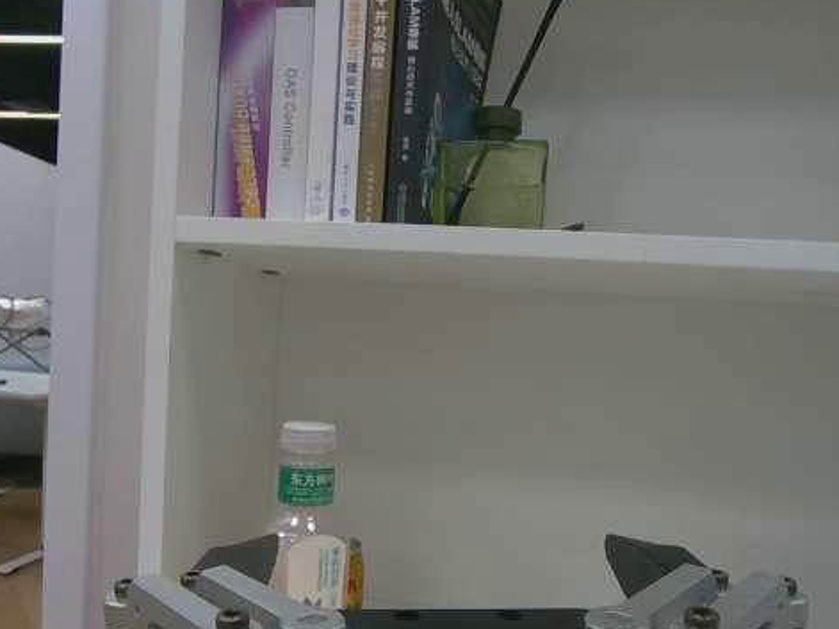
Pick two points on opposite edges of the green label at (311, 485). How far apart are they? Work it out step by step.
Real size ≈ 3.9 cm
Opposite edges: (278, 485), (333, 485)
Apparent size = 333 - 278 = 55 px
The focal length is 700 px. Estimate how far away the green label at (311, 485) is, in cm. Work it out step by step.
Depth = focal length * real size / apparent size = 700 * 3.9 / 55 = 49.6 cm
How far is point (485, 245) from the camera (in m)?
0.45
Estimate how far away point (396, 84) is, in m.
0.51
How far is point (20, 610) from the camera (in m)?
2.46
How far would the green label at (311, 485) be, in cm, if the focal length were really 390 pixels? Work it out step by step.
Depth = focal length * real size / apparent size = 390 * 3.9 / 55 = 27.7 cm
